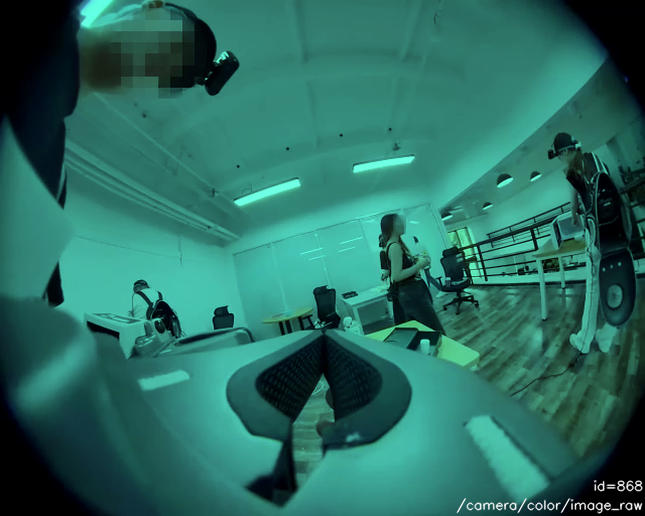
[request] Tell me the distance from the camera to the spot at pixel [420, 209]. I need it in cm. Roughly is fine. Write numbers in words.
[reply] three hundred thirty-two centimetres
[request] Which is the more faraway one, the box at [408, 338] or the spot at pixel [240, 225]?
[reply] the spot at pixel [240, 225]
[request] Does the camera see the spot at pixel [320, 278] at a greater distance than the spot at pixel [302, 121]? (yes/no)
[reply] yes
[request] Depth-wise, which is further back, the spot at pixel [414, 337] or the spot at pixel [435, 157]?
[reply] the spot at pixel [435, 157]
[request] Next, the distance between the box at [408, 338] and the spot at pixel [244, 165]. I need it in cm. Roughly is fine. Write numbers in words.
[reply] three hundred forty-seven centimetres
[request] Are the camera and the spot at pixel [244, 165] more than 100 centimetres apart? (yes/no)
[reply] yes
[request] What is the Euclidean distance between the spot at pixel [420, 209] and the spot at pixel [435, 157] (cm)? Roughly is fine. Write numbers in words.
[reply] one hundred thirty centimetres
